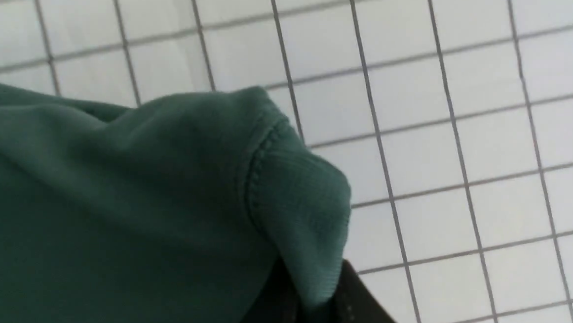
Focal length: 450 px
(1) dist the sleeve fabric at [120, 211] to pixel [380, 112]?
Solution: 16.7cm
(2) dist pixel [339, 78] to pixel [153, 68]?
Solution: 11.0cm
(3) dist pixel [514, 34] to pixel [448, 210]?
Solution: 11.1cm
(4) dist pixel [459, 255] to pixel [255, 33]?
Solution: 18.1cm
